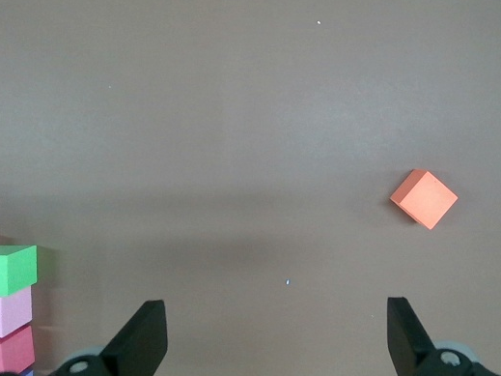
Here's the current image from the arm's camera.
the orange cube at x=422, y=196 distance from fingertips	40.5 cm
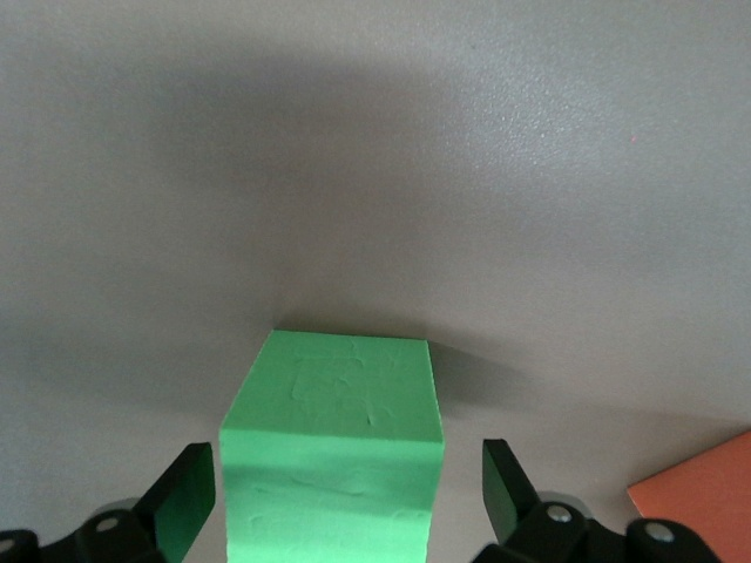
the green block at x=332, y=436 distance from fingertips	4.5 cm
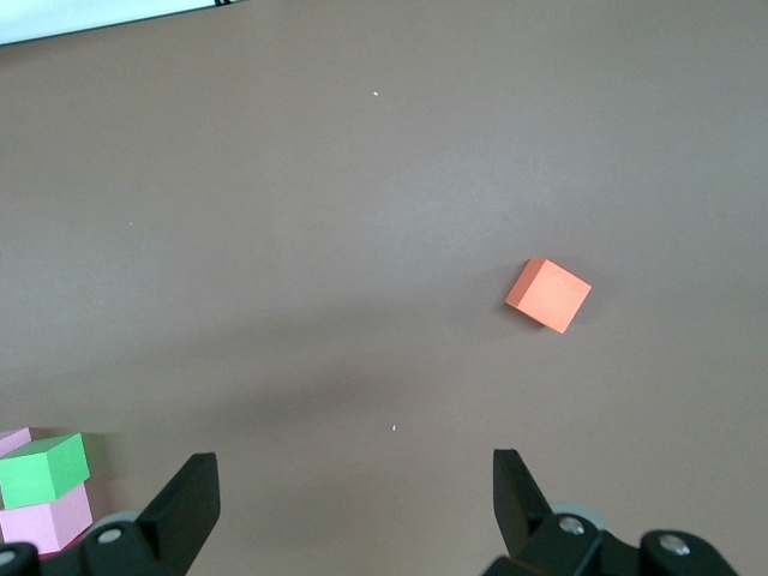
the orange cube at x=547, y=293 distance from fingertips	39.1 cm
